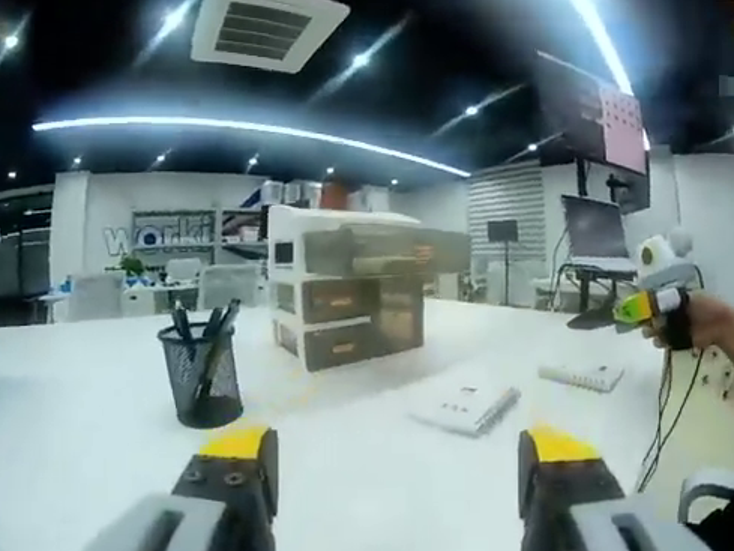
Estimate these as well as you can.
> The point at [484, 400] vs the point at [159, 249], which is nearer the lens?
the point at [484, 400]
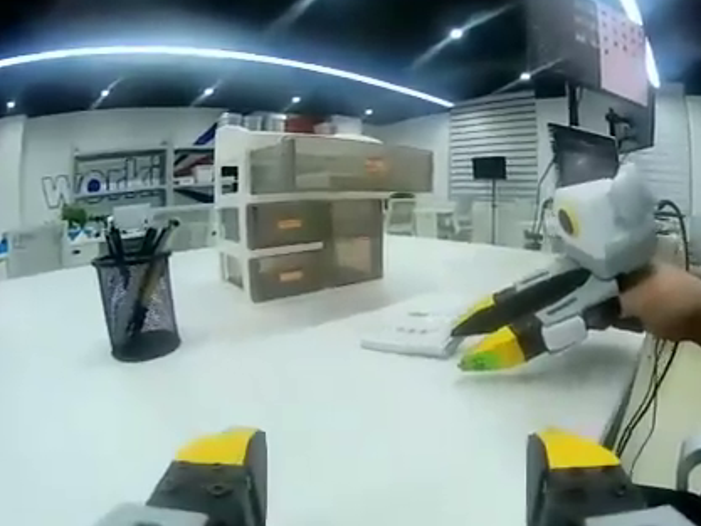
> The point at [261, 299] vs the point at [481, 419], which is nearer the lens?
the point at [481, 419]
